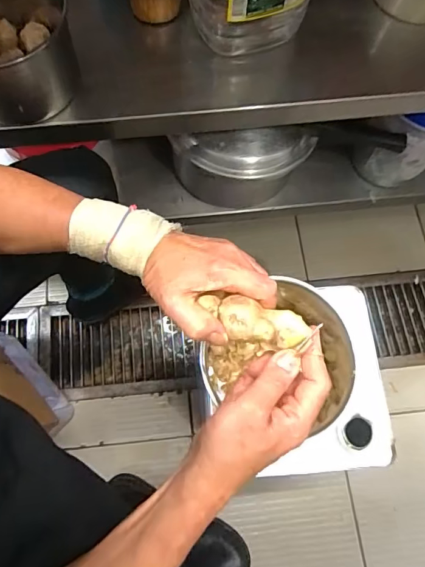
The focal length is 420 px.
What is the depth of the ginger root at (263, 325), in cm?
37.4
